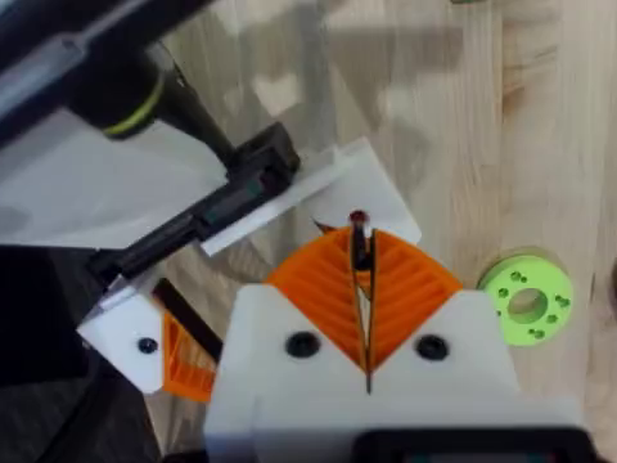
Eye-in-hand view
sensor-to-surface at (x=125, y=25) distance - 0.079 m
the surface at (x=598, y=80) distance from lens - 0.362 m
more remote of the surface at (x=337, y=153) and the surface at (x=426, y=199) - the surface at (x=426, y=199)
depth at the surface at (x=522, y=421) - 0.103 m
